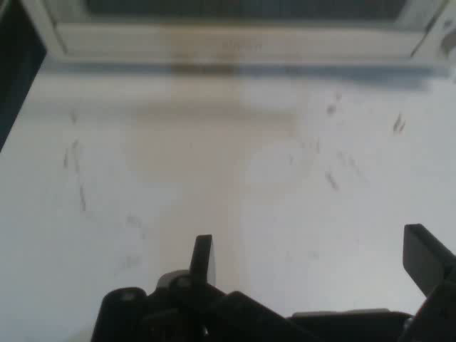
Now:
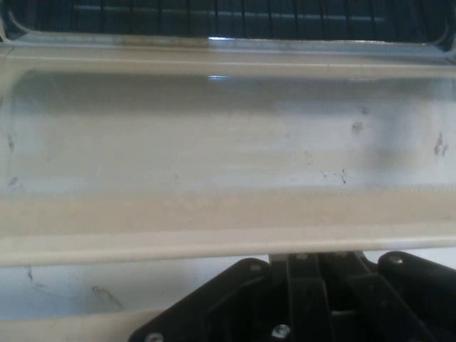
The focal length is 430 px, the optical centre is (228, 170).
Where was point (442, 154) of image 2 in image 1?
[397, 134]
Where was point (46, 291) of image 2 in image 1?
[95, 220]
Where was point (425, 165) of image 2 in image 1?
[383, 142]
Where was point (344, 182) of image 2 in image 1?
[316, 153]
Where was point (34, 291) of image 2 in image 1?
[87, 220]
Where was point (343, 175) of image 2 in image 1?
[316, 148]
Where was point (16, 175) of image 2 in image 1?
[76, 143]
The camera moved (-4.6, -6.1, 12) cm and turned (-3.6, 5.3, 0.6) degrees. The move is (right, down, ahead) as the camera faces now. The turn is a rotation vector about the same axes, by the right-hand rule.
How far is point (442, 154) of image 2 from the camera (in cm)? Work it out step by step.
In image 1: (397, 134)
Lens distortion: small
With the camera's turn undone = (397, 134) rotated by (3.6, -5.3, -0.6) degrees = (353, 107)
Shift in x = 353 - 442 = -89 px
Pixels from centre = 353 - 228 = 125 px
Depth = (focal length × move right - pixels from centre × move ahead) / shift = (430 × (-4.6) - 125 × 12) / (-89) = (-1978 - 1500) / (-89) = -3478 / (-89) = 39.1 cm
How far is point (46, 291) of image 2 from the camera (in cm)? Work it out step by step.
In image 1: (95, 220)
Lens distortion: small
With the camera's turn undone = (95, 220) rotated by (3.6, -5.3, -0.6) degrees = (51, 196)
Shift in y = 196 - 291 = -95 px
Pixels from centre = 196 - 170 = 26 px
Depth = (focal length × move down - pixels from centre × move ahead) / shift = (430 × (-6.1) - 26 × 12) / (-95) = (-2623 - 312) / (-95) = -2935 / (-95) = 30.9 cm
